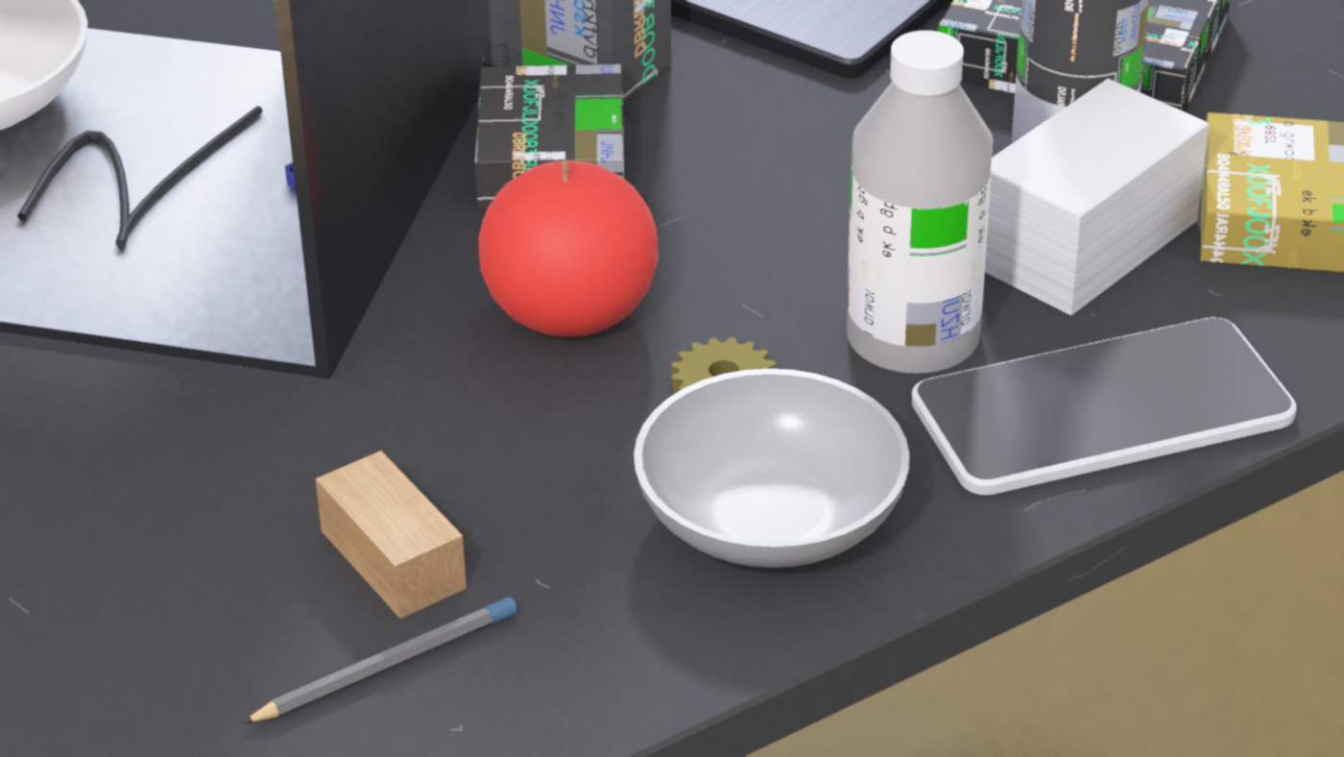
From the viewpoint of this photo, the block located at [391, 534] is 118 centimetres away.
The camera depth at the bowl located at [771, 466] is 124 centimetres.
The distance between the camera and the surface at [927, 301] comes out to 127 centimetres.
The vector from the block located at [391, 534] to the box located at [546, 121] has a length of 30 centimetres.
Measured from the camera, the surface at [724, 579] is 119 centimetres away.
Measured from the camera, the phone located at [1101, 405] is 127 centimetres away.
